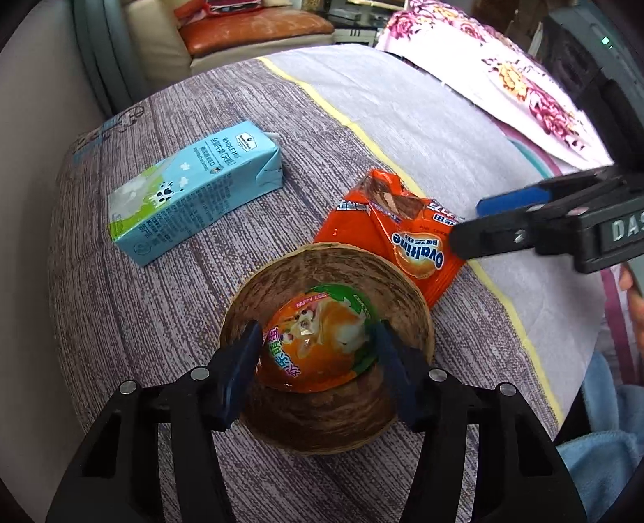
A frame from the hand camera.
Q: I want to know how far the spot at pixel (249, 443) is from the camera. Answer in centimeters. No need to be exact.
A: Approximately 11 cm
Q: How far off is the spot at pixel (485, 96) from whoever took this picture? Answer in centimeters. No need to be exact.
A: Approximately 44 cm
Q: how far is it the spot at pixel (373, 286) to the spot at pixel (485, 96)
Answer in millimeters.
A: Approximately 657 mm
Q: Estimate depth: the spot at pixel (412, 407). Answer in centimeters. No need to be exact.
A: Approximately 7 cm
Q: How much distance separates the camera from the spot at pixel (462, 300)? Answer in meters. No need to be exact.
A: Approximately 0.16 m
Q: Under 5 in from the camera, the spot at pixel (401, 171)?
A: No
